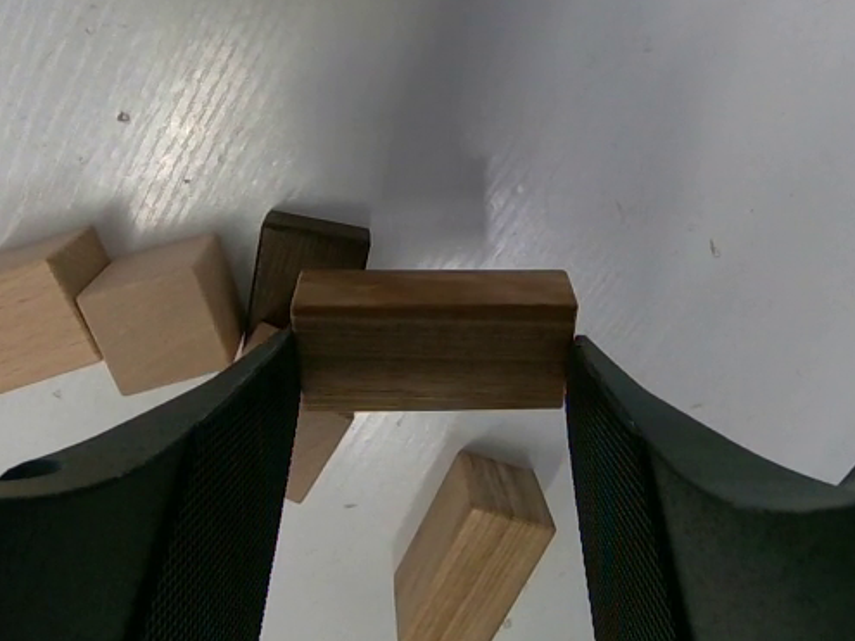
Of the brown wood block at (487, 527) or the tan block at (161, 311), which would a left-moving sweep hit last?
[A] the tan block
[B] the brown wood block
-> A
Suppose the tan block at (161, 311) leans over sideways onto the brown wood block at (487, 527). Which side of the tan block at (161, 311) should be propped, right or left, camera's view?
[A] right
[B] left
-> A
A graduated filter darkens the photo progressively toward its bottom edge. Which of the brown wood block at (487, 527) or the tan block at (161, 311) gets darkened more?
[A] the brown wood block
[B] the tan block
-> A
